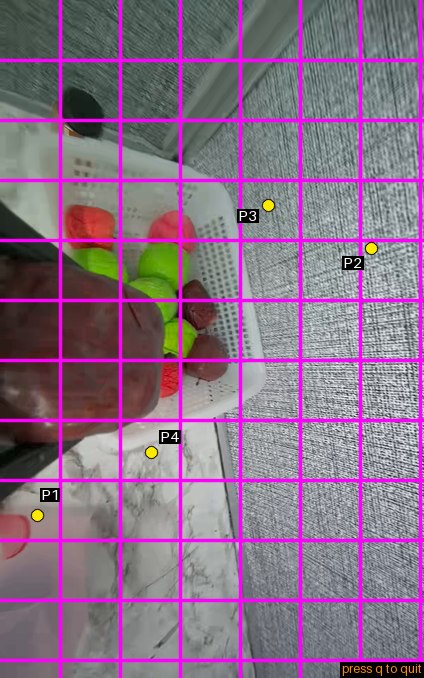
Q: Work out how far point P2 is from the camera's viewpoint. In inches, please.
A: 11.2
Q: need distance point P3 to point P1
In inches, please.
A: 20.8
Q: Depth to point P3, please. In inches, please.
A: 14.8
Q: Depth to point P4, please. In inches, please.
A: 15.1
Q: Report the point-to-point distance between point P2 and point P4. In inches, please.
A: 16.0
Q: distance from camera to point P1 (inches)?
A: 11.6
